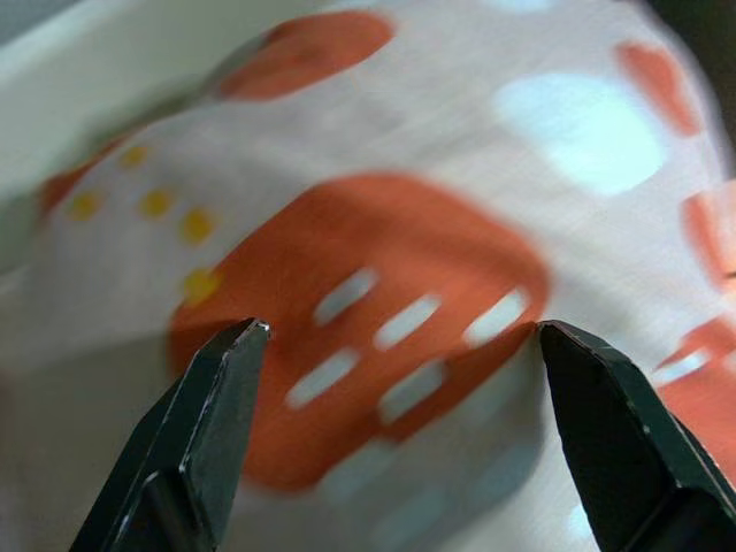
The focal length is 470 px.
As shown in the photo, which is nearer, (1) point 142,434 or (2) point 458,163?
(1) point 142,434

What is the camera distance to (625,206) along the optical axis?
0.12 meters

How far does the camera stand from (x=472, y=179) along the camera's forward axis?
11.6 centimetres

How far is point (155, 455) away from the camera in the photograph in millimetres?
68

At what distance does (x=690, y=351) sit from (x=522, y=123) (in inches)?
2.80

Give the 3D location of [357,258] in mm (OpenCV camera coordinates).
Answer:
(-4, -4, 106)

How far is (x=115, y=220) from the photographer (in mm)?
122

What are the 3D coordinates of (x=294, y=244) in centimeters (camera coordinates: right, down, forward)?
(-1.8, -0.7, 11.1)

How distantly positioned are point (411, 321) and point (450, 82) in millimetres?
67

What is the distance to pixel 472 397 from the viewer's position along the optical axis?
0.350 feet

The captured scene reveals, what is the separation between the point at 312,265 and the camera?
10.8 centimetres

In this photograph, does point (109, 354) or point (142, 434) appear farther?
point (109, 354)

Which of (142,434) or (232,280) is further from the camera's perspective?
(232,280)

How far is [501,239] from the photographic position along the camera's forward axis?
11.1cm

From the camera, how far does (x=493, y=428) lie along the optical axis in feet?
0.34

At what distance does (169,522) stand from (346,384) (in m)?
0.05

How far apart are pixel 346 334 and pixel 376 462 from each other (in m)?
0.03

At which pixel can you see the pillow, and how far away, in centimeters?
[369, 299], 10.5 centimeters
